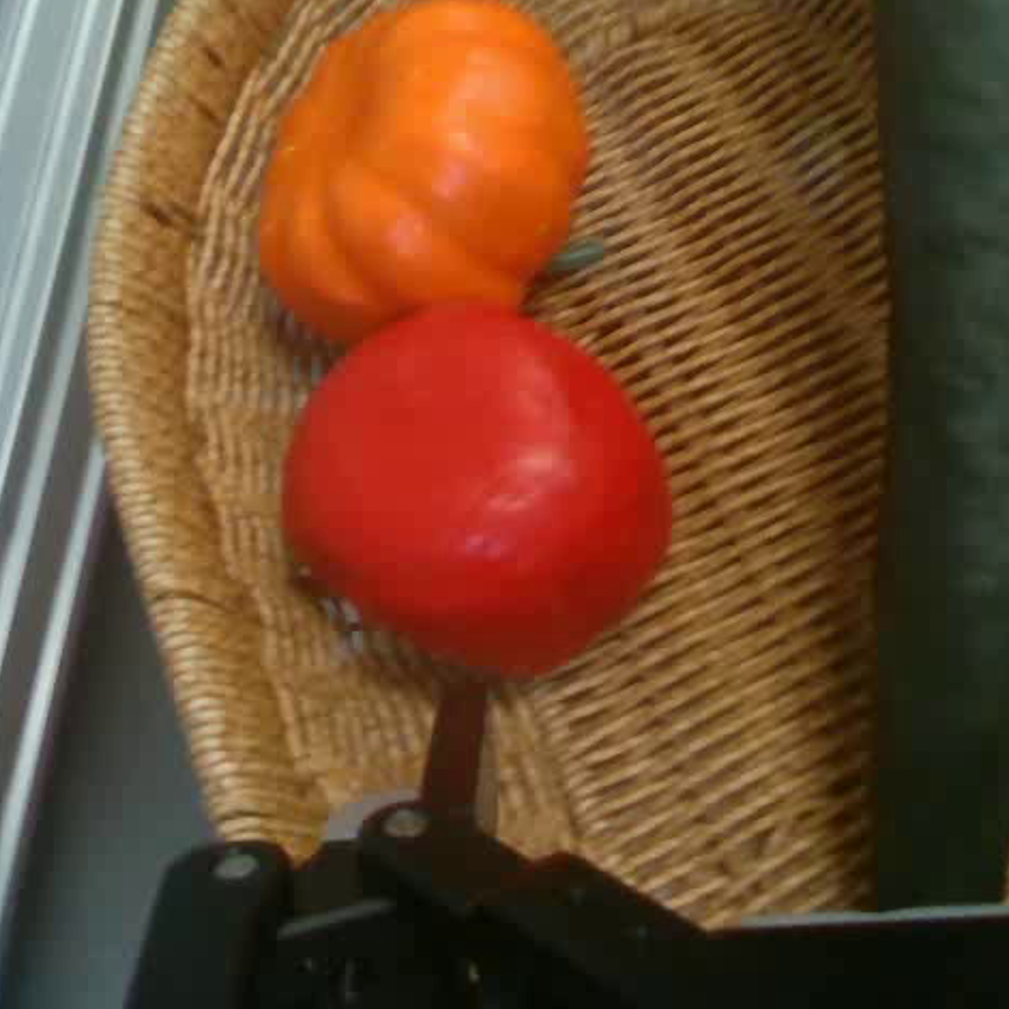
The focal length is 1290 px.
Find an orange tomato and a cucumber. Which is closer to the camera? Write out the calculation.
Orange tomato: pixel (421, 159), depth ~ 26.8 cm
Cucumber: pixel (977, 411), depth ~ 23.0 cm
Compare the depths: 23.0 < 26.8
Answer: cucumber
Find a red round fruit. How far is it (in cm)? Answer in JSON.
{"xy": [475, 490], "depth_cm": 24.5}
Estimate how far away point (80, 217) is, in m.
0.364
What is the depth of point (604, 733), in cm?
28.1
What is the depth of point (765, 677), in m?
0.275
